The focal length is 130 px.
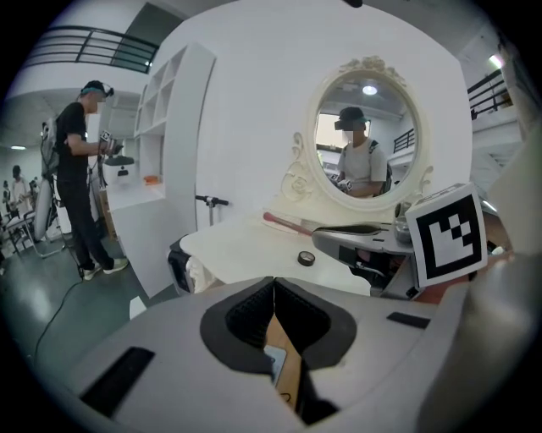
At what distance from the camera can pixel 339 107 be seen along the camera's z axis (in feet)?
1.368

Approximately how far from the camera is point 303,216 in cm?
46.9

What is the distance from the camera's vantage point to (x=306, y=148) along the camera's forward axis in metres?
0.494

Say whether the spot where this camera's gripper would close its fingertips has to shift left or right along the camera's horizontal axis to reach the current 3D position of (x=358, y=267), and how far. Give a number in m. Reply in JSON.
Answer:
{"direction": "right", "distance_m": 0.090}

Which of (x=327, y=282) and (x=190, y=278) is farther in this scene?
(x=190, y=278)

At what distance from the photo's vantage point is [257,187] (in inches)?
26.62

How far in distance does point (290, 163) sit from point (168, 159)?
76.0 centimetres

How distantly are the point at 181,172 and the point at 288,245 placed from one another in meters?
0.870

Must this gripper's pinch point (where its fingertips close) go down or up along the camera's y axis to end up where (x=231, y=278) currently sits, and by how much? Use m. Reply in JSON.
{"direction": "down", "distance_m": 0.091}

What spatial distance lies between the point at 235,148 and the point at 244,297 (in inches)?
30.34

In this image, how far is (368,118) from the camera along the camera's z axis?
1.264 feet

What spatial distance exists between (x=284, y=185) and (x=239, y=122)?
464mm

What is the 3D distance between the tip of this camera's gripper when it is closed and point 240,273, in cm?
20.9

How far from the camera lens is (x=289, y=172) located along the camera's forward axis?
0.557 meters

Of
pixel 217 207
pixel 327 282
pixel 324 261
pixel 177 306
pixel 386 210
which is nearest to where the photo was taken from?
pixel 177 306

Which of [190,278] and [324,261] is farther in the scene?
[190,278]

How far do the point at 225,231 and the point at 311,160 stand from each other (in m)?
0.446

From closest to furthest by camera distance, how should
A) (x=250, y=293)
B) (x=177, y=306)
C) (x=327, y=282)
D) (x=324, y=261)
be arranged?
1. (x=177, y=306)
2. (x=250, y=293)
3. (x=327, y=282)
4. (x=324, y=261)

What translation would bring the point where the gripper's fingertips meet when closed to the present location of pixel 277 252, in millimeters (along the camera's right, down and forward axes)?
(7, 64, 273)

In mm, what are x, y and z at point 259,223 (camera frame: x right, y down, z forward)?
(-56, 41, 557)

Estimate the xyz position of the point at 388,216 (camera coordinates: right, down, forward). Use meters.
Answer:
(0.484, 0.010, 0.427)

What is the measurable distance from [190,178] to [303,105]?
87.5 cm

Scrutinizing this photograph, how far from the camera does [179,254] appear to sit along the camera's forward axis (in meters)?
0.551

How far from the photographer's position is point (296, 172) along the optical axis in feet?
1.794

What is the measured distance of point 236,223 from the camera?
1.724 feet

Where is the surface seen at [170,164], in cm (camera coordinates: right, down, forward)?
(-66.4, -32.8, 67.4)

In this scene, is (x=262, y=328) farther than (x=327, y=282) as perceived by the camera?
No
